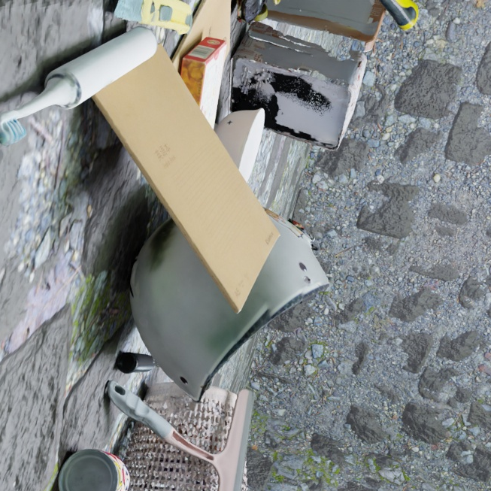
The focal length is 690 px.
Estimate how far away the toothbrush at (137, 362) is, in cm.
93.1
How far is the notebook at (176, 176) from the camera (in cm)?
58.4
